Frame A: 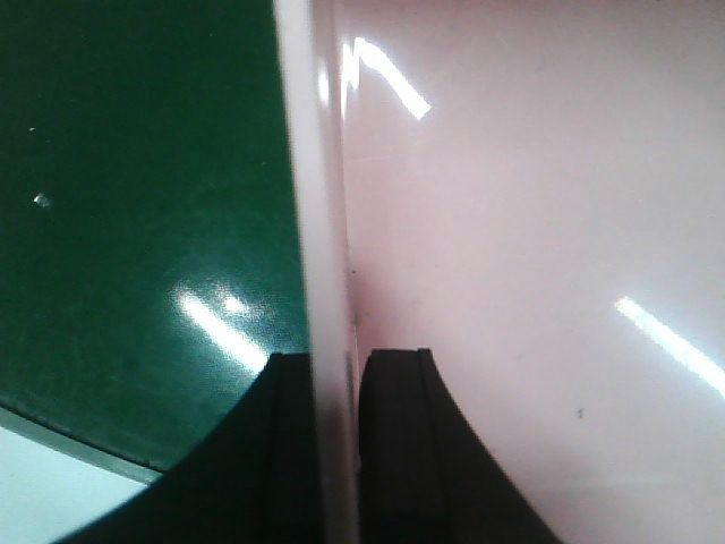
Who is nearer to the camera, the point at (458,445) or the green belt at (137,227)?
the point at (458,445)

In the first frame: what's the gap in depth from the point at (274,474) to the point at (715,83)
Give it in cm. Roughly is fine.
12cm

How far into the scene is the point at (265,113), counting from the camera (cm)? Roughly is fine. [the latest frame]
30cm

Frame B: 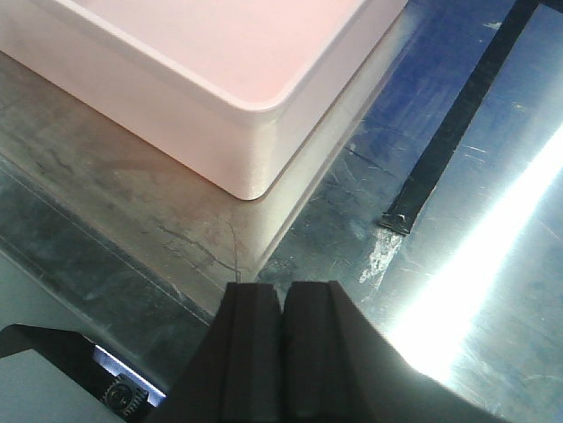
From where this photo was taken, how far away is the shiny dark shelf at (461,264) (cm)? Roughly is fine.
25cm

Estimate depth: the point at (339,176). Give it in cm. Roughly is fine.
27cm

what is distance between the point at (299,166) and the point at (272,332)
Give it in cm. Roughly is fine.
19cm

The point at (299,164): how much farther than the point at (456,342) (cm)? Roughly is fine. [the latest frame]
4cm

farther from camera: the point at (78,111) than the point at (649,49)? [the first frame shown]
yes

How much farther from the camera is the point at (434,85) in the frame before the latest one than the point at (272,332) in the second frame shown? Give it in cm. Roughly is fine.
10cm

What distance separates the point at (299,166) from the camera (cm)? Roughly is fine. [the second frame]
27cm

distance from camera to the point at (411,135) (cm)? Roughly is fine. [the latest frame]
29cm

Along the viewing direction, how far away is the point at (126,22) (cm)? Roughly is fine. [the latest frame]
30cm

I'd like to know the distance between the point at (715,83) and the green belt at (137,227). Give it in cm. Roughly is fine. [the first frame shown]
26cm

